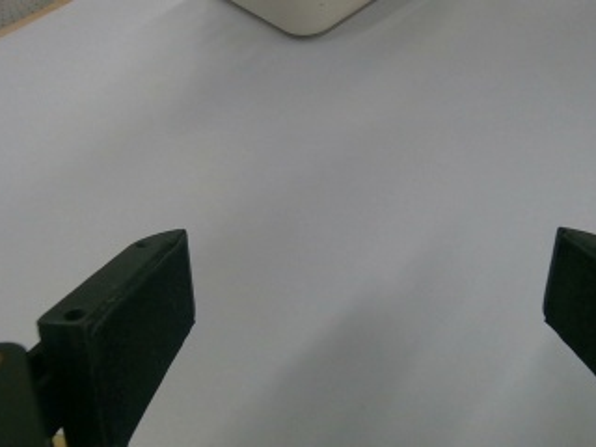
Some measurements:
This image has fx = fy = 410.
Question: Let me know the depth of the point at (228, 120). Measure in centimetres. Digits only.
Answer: 22.5

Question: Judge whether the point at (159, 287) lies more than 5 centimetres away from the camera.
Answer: Yes.

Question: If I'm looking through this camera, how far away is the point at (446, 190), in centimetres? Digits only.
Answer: 17.2

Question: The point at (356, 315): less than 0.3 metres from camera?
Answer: Yes.

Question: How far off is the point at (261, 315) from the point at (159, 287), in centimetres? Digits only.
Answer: 8.1

